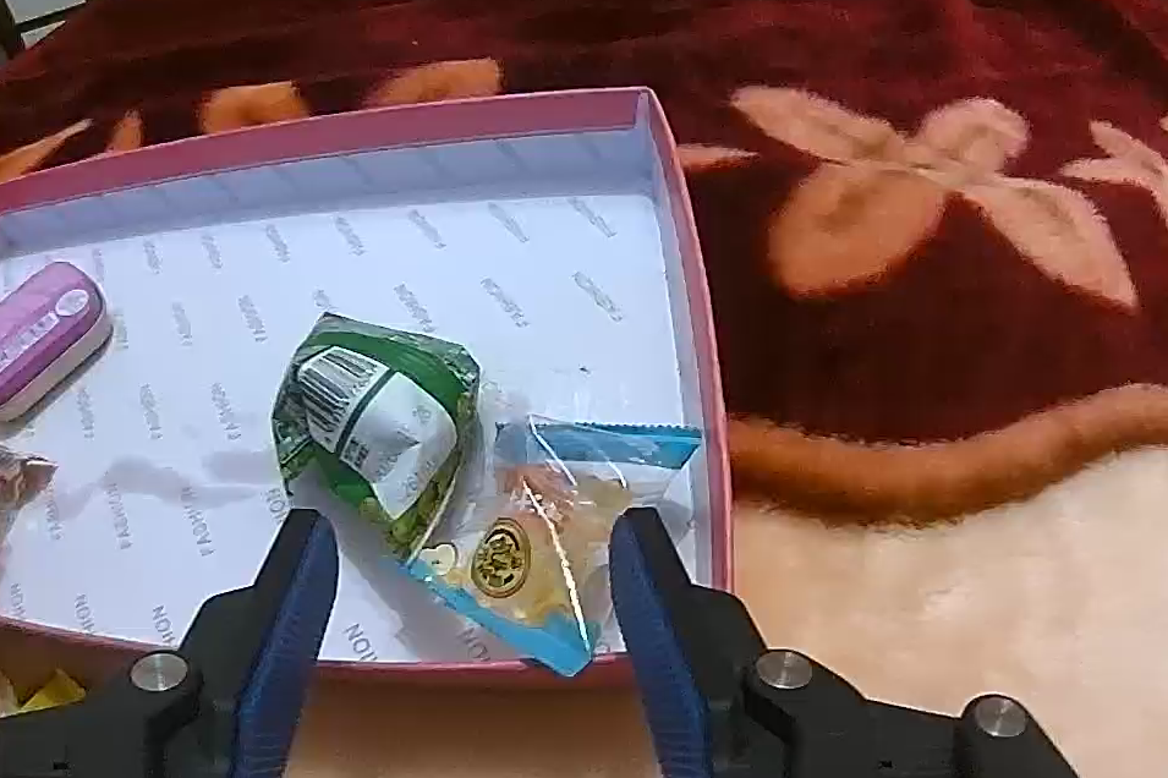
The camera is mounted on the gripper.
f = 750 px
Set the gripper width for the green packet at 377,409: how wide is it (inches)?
about 1.7in
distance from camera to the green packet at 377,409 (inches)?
about 6.2in
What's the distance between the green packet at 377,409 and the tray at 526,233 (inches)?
about 3.9in
